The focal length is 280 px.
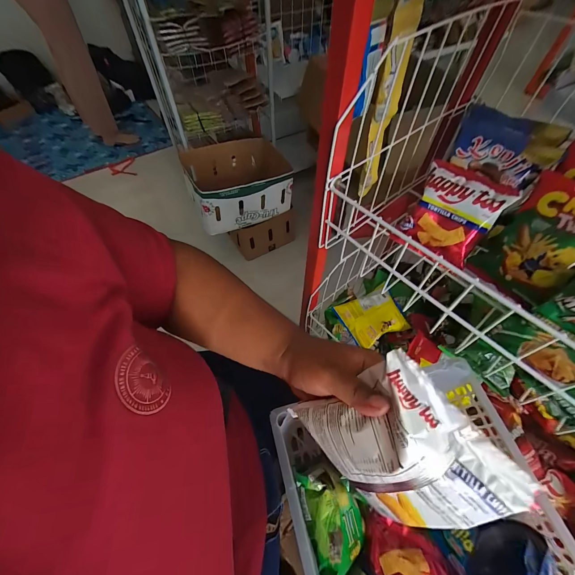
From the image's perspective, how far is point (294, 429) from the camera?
50.7 centimetres

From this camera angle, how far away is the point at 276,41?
1.460 meters

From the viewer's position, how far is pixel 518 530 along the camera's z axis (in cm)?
23.3

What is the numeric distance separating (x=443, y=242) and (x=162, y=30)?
1.175 meters

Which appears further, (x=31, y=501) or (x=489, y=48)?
(x=489, y=48)

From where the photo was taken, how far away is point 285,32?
1.453 meters

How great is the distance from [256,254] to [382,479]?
1278mm

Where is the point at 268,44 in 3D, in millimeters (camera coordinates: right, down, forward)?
(-82, -1053, 1211)

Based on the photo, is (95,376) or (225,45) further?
(225,45)

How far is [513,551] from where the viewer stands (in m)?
0.225

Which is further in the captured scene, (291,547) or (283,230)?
(283,230)

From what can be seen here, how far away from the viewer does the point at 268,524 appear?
319 mm

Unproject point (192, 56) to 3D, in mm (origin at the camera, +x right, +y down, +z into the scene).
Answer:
(-353, -856, 1035)

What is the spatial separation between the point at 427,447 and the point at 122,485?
180 mm

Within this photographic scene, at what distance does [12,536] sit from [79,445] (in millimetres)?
36

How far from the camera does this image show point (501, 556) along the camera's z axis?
22.6 centimetres

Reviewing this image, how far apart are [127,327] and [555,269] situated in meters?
0.485

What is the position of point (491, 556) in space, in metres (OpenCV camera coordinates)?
(0.166, 0.220, 0.229)

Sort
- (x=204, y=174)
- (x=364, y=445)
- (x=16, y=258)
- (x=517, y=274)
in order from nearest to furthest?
(x=16, y=258), (x=364, y=445), (x=517, y=274), (x=204, y=174)

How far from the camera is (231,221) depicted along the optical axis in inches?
45.89

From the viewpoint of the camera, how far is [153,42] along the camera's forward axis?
3.423ft

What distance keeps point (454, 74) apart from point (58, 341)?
553 millimetres

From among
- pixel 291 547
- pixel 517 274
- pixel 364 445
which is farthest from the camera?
pixel 291 547
